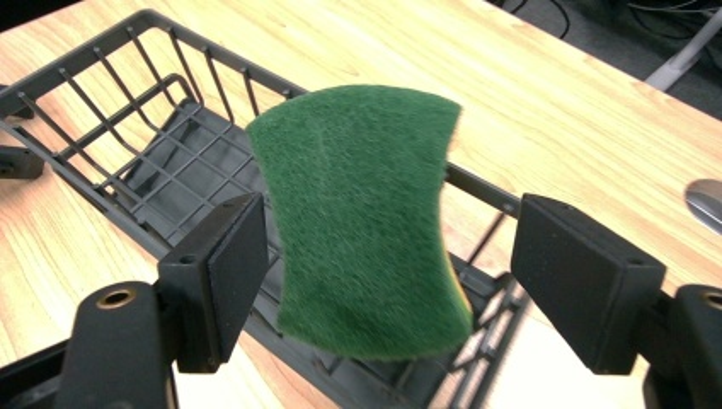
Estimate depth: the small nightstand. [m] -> I don't see the small nightstand anywhere in the frame.
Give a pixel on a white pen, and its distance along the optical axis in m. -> This photo doesn't show any white pen.
